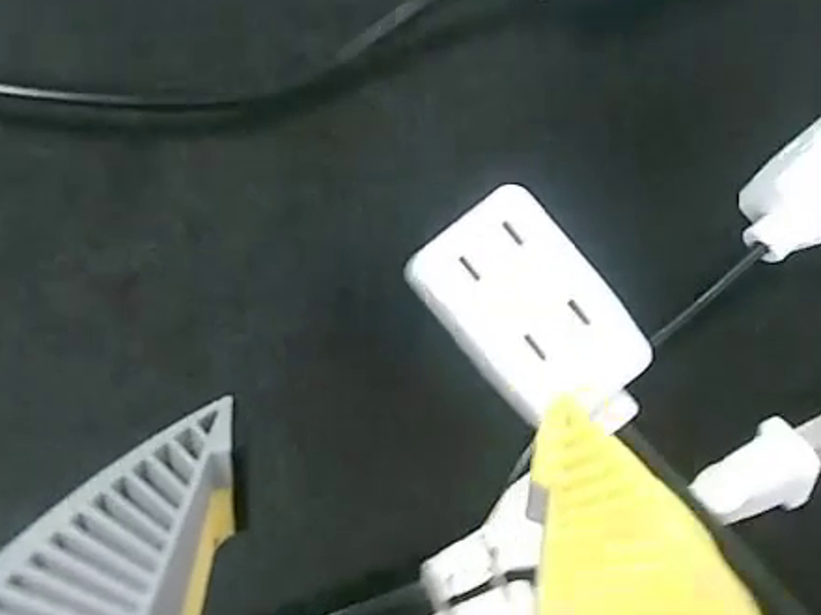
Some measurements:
the plug at (502,278) how wide
Answer in cm. Round it. 3
What's the overall length of the plug at (502,278)? Answer in cm. Round it. 6
What's the range from the camera to the plug at (502,278)? Answer in cm. Round it. 18
